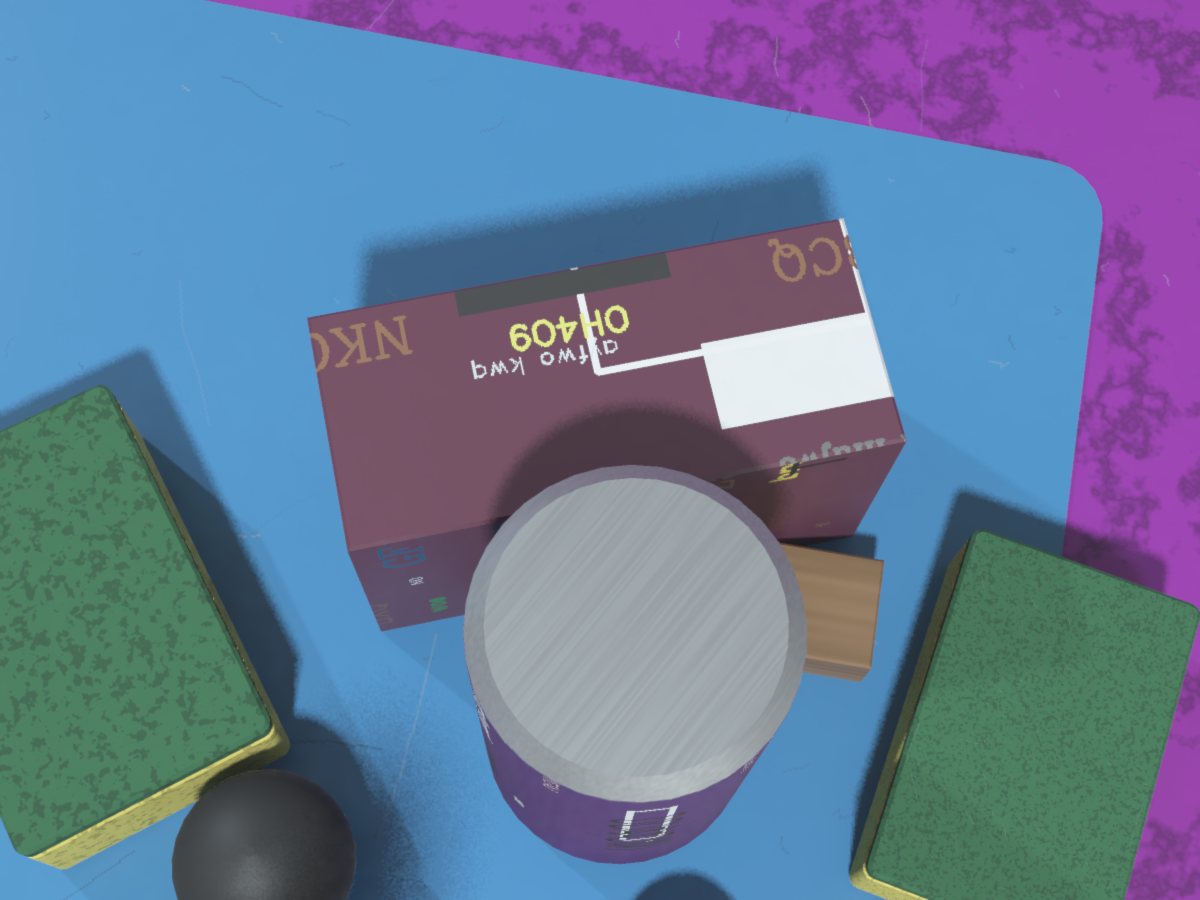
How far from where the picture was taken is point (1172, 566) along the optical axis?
1.546 ft

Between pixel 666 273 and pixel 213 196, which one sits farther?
pixel 213 196

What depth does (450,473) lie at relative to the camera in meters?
0.391

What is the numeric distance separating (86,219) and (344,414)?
144 millimetres

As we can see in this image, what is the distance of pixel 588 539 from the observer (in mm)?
342

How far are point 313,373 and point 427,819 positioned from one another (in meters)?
0.124

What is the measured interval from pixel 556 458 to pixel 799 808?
0.120 m

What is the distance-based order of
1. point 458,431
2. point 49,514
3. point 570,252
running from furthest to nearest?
point 570,252 > point 49,514 > point 458,431

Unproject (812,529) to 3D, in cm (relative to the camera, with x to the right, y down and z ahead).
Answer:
(5.4, 2.0, 45.3)

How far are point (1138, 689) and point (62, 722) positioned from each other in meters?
0.255

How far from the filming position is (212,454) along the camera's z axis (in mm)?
474

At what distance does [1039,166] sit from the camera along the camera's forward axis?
50.7cm

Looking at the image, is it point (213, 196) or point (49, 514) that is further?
point (213, 196)

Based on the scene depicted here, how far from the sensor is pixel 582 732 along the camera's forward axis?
330 millimetres

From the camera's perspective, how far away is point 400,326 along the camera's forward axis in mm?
402

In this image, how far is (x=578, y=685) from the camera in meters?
0.333

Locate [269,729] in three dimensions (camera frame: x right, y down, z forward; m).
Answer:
(-0.078, 0.066, 0.418)
